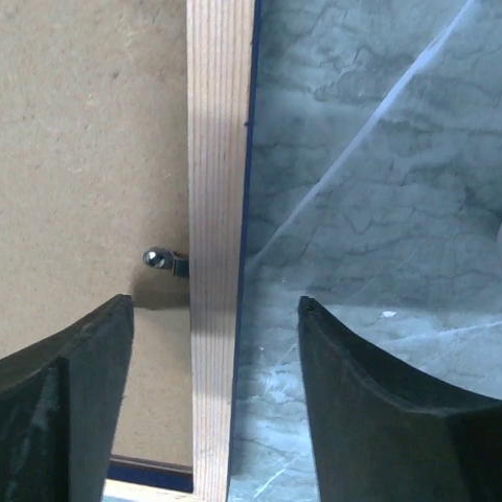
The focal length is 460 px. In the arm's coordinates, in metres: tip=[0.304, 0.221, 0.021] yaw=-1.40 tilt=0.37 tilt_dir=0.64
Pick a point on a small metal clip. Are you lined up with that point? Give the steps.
Small metal clip: at (160, 258)
Where the gripper would land: (214, 305)
Gap right in the image ≈ -0.017 m
Gap up in the image ≈ 0.016 m
Image right, in the arm's axes = (cos(yaw), sin(yaw)) = (cos(-1.40), sin(-1.40)) = (0.170, -0.985)
Image up, in the arm's axes = (-sin(yaw), cos(yaw)) = (0.985, 0.170)
Move = gap right × image right + gap up × image up = -0.017 × (0.170, -0.985) + 0.016 × (0.985, 0.170) = (0.013, 0.019) m
Target = tip + move = (0.304, 0.221) + (0.013, 0.019) = (0.317, 0.240) m
Length of the move = √(0.013² + 0.019²) = 0.023 m
Lined up (within 0.02 m)? 0.023 ≥ 0.02, so no
